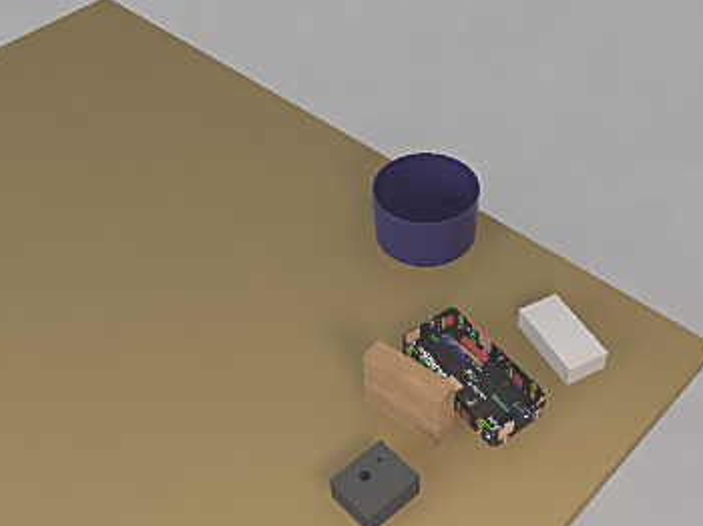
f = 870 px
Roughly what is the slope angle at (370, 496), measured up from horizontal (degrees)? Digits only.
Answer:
0
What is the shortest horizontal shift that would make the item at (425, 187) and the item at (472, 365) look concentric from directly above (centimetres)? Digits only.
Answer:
23.2
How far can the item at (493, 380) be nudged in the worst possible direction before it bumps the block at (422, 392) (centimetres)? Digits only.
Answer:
1.7
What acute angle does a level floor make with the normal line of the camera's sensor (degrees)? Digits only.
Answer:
46
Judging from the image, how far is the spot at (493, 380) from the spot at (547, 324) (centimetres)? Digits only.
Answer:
8.5
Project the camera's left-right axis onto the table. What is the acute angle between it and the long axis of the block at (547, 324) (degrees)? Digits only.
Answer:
64
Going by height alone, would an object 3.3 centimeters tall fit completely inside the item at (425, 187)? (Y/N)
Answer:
Y.
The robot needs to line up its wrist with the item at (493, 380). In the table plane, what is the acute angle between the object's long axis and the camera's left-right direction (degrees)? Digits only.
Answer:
55
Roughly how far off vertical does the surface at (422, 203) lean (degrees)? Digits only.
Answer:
89
